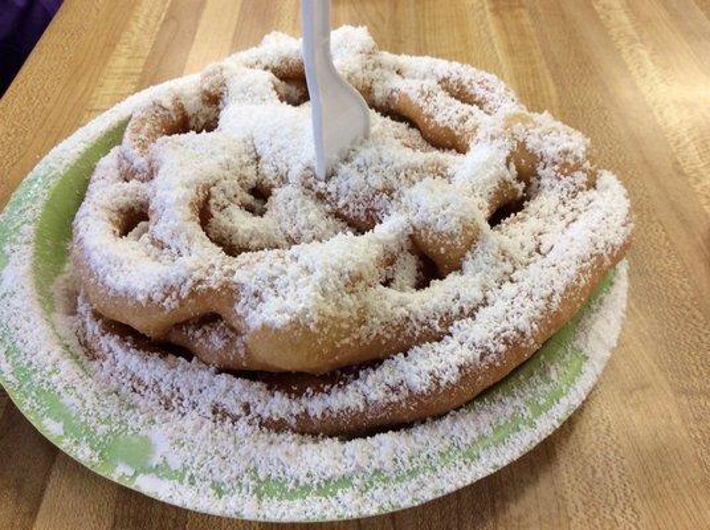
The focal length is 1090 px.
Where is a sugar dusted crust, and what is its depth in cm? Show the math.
Pixel: (343, 235)
Endpoints: (73, 243), (629, 231)
Apparent size = √((629 − 73)² + (243 − 231)²) = 556 px
True size ≈ 18.5 cm
Distance from the camera = focal length × true size / apparent size = 1090 × 18.5 / 556 = 36.3 cm
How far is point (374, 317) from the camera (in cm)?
33.8
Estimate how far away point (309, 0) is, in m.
0.34
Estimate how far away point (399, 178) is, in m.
0.38
